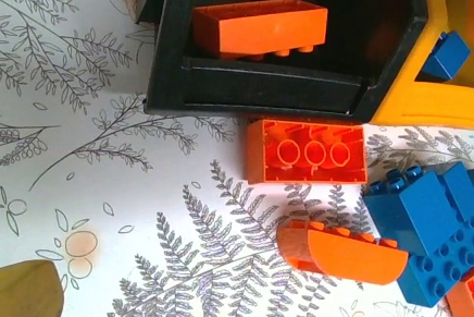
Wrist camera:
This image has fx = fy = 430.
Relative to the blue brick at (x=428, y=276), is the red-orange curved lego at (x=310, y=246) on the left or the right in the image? left
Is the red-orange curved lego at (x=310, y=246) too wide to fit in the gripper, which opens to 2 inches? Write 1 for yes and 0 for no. 0
